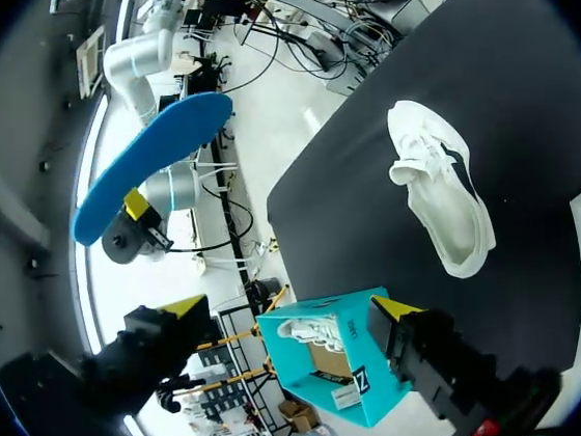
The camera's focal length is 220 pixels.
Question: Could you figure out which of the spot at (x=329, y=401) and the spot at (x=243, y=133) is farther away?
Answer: the spot at (x=243, y=133)

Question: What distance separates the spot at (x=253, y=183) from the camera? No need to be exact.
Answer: about 2.6 m

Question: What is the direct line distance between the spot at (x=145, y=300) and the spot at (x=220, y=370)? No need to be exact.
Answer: about 1.3 m

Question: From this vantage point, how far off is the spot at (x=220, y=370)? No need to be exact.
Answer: about 2.2 m

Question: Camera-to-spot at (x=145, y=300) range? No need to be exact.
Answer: about 2.3 m

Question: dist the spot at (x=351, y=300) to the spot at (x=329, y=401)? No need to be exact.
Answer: about 0.3 m

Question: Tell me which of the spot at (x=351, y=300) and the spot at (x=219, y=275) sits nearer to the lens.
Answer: the spot at (x=351, y=300)

